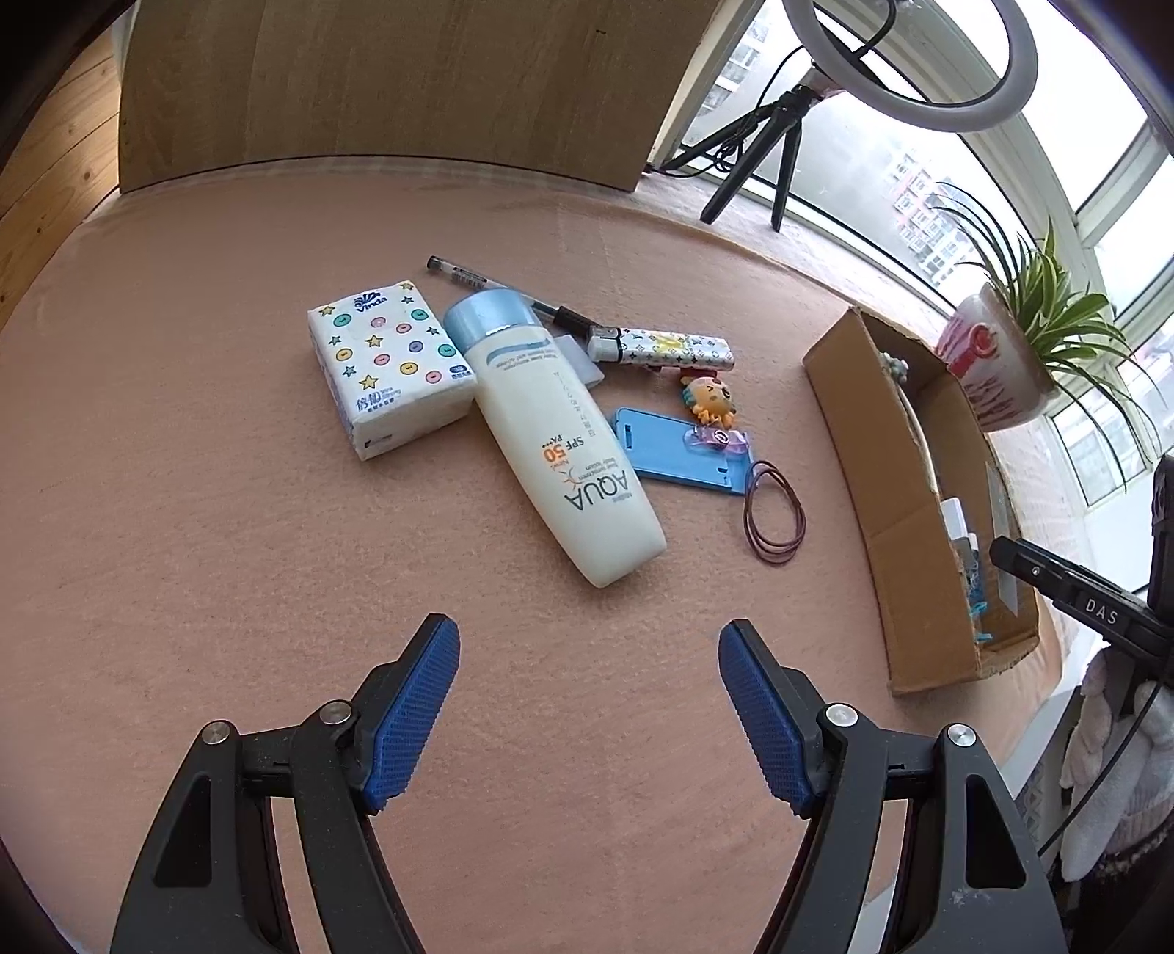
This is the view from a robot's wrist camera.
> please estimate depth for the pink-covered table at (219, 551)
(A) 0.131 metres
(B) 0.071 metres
(A)
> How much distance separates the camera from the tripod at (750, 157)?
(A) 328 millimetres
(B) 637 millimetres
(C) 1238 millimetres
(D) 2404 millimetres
(A)
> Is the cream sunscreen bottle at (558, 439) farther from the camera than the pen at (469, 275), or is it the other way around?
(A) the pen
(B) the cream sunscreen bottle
(A)
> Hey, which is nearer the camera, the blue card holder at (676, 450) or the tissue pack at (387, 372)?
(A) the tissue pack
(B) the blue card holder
(A)
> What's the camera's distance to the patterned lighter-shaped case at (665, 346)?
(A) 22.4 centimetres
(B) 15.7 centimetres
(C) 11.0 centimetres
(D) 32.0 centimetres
(A)
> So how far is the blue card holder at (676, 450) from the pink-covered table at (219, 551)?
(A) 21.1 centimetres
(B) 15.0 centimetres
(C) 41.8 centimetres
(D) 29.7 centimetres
(A)
